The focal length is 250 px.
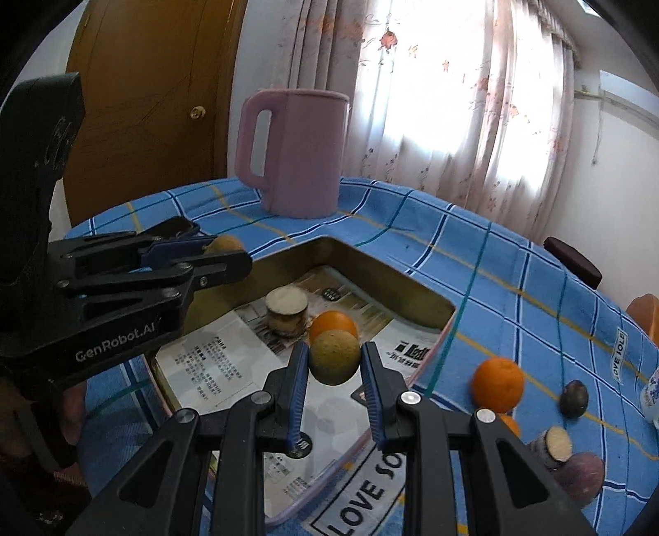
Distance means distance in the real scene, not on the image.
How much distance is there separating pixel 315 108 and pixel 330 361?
35.8 cm

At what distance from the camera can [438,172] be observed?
3.777 feet

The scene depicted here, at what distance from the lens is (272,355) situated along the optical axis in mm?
178

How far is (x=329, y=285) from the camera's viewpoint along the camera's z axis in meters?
0.254

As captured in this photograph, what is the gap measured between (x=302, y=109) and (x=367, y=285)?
0.278m

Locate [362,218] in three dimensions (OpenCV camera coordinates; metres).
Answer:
(0.052, -0.113, 0.424)

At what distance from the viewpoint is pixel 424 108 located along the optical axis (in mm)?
922

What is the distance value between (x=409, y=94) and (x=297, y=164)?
0.915 m

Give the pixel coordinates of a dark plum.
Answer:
(573,398)

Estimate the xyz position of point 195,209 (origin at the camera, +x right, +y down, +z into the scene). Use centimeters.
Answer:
(-23.0, -12.5, 36.6)

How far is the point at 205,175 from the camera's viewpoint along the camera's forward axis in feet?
2.953

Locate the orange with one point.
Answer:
[333,324]

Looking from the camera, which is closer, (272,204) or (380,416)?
(380,416)

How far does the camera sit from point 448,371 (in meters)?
0.186

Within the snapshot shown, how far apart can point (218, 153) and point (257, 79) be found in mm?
354

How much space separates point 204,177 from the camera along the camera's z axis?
2.970ft

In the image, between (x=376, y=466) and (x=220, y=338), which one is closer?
(x=376, y=466)

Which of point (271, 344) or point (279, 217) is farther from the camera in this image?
point (279, 217)

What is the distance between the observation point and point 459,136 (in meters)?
1.050
